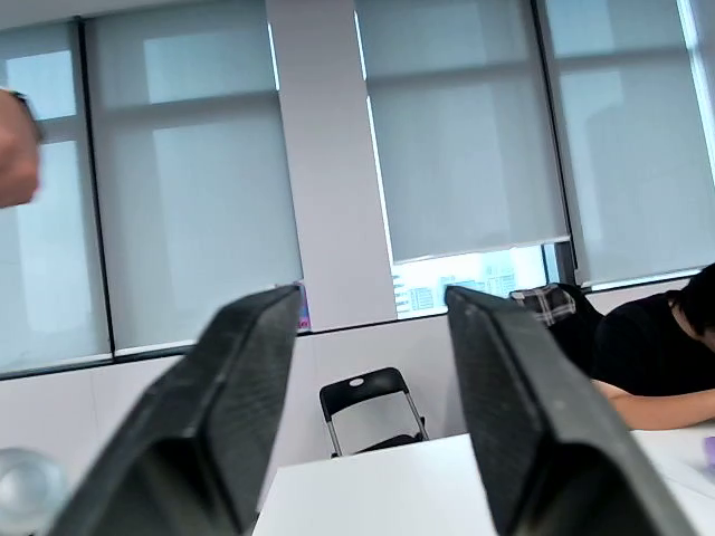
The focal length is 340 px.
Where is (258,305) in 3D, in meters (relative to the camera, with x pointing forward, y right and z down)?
(0.076, -0.023, 0.005)

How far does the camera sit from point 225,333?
0.221ft

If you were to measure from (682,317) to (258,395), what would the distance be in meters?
1.106

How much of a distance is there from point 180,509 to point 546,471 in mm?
61

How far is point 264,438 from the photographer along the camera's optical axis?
75 millimetres

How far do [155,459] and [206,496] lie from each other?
0.044 ft

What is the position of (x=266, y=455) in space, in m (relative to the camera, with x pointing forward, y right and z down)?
(0.078, -0.022, 0.039)

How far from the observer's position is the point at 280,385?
85mm

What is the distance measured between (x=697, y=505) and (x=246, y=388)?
75.7 cm

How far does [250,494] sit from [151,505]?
2.3 cm

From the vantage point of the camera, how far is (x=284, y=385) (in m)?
0.088

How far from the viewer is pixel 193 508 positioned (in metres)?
0.061

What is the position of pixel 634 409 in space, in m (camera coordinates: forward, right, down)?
(0.778, 0.625, 0.289)

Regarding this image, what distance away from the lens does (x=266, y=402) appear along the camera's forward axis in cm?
7.6

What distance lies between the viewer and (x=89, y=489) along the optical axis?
4.6 centimetres

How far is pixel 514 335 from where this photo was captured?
0.066 m

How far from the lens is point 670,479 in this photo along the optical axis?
572 millimetres
